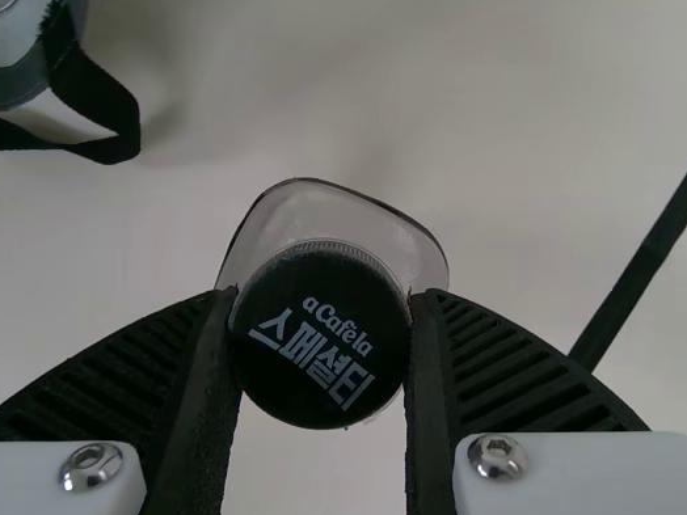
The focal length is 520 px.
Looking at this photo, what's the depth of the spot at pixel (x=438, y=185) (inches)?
Roughly 13.3 in from the viewpoint.

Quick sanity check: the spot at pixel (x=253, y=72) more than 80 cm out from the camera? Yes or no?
No.

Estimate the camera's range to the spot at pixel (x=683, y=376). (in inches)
Maybe 12.7 in.

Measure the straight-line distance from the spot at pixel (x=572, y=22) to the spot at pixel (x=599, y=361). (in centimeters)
Roughly 22.9 cm.

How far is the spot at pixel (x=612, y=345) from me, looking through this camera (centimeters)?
32.5 cm.

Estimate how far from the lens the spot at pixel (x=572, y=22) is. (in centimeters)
The camera is 34.8 cm from the spot at pixel (x=572, y=22).

